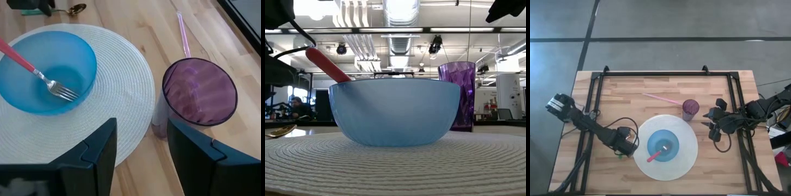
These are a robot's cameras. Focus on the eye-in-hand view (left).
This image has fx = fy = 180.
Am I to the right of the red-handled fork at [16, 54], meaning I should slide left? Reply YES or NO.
YES

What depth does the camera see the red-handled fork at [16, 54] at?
12.5 inches

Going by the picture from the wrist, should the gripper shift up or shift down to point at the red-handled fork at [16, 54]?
up

